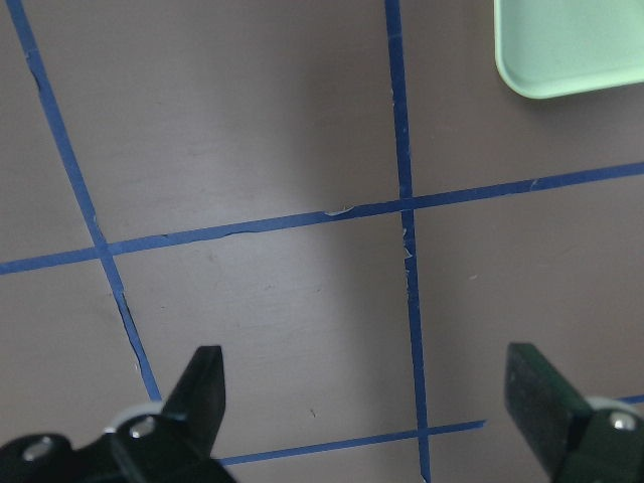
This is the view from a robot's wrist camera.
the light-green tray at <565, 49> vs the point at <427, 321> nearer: The light-green tray at <565, 49>.
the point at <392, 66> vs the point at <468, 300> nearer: The point at <392, 66>.
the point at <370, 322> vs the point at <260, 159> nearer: The point at <260, 159>.
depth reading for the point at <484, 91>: 337 mm.
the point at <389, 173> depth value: 356 mm.
